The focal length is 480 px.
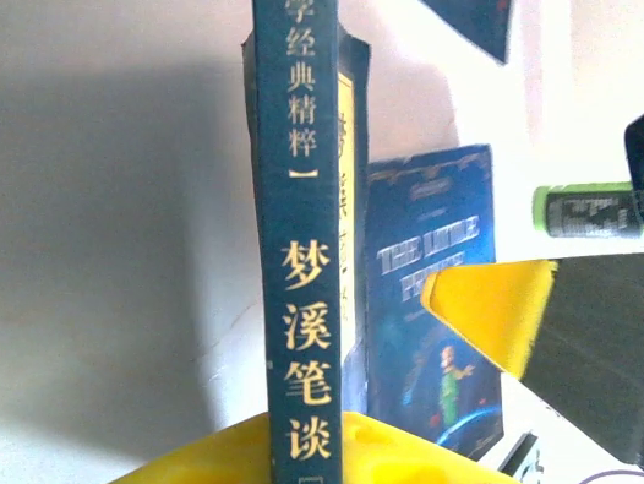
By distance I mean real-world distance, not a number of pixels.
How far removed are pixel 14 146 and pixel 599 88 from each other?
1.991ft

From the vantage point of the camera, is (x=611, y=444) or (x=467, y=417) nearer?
(x=611, y=444)

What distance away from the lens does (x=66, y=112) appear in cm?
13.4

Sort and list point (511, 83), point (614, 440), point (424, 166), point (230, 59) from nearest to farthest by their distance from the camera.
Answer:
1. point (614, 440)
2. point (230, 59)
3. point (424, 166)
4. point (511, 83)

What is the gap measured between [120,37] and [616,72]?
0.57 metres

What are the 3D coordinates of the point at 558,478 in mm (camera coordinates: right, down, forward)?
(270, 270, 548)

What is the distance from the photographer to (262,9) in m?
0.05

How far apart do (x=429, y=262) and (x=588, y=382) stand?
152 mm

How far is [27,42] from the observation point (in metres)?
0.13

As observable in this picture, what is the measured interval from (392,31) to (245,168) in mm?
127

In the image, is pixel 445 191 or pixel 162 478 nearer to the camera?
pixel 162 478

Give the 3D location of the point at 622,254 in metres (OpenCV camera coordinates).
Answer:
(0.079, 0.003, 0.128)

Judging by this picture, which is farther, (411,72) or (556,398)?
(411,72)

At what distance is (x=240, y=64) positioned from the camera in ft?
0.59

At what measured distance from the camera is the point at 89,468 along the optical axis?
0.14m

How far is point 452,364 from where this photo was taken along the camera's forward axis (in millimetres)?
301

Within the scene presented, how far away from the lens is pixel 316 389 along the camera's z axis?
0.06 metres

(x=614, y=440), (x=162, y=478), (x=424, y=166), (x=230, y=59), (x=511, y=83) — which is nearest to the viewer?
(x=162, y=478)

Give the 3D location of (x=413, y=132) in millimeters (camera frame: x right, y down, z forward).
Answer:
(51, -61, 276)

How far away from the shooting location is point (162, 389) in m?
0.16

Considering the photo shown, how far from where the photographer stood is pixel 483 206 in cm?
31.9

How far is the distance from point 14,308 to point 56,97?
2.34 inches

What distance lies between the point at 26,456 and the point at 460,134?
29.1 cm
